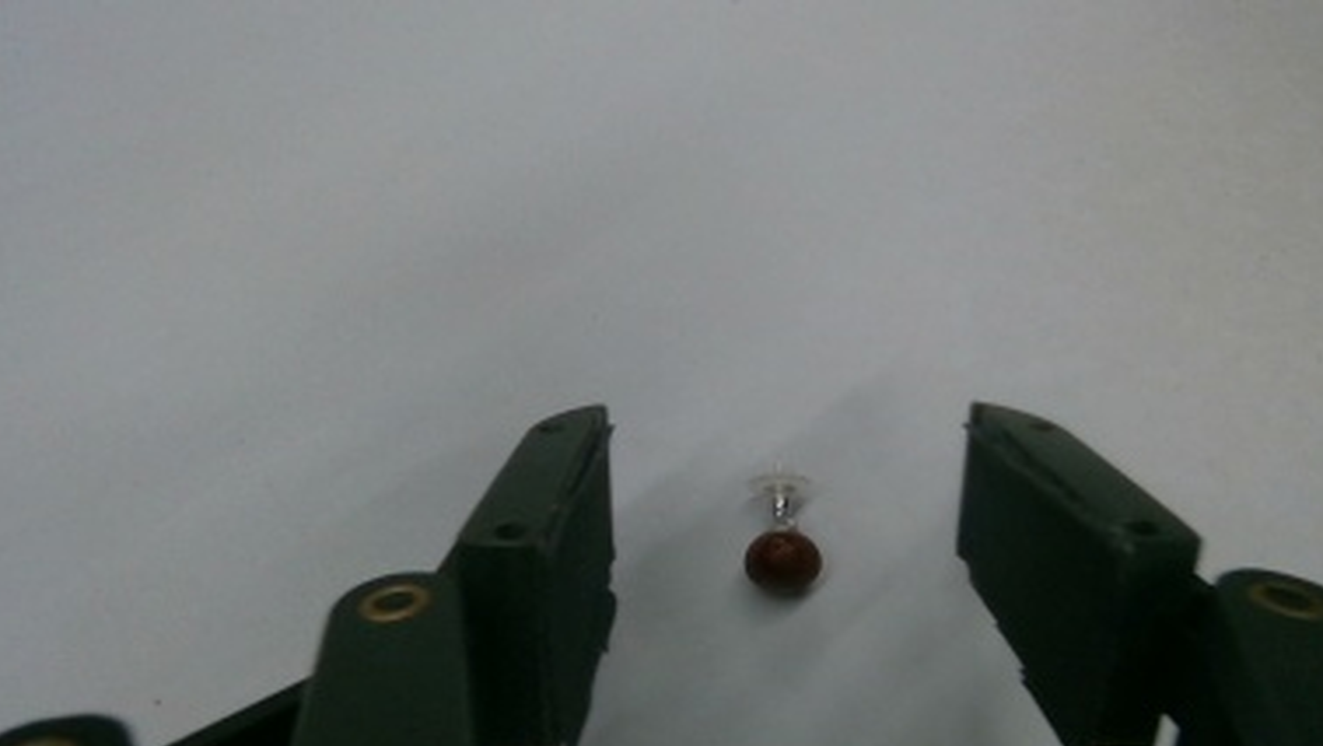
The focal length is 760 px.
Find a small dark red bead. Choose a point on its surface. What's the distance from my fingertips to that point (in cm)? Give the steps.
Where the fingertips would meet: at (772, 471), depth ≈ 11.4 cm
Small dark red bead: at (782, 558), depth ≈ 11.6 cm
Forward = object depth − fingertip depth = 11.6 − 11.4 = 0.2 cm
Right of the fingertips ≈ 0.2 cm
Down from the fingertips ≈ 1.3 cm
Straight-line distance = √(forward² + right² + down²) = √(0.2² + 0.2² + 1.3²) = 1.3 cm
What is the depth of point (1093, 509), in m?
0.073
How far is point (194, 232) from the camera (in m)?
0.151
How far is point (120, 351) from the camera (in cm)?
13.9
